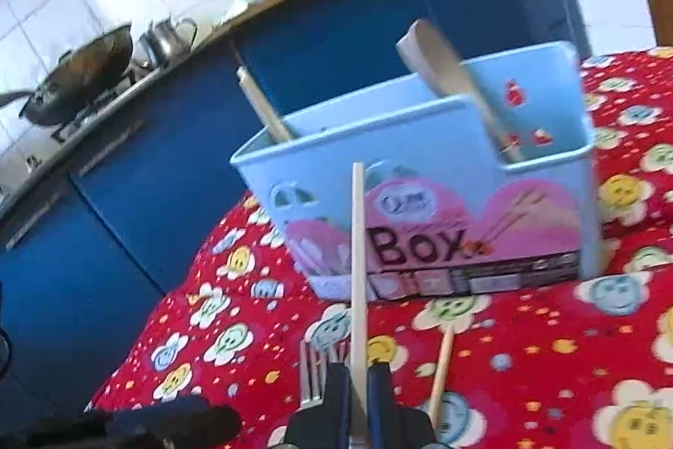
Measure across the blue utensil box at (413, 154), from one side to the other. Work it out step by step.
True span ≈ 12.6 cm
Edges: (397, 78), (443, 296)
Span in the image = √((443 − 397)² + (296 − 78)²) = 223 px
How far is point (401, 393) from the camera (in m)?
0.189
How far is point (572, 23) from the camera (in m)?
1.128
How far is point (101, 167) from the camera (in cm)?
61.1
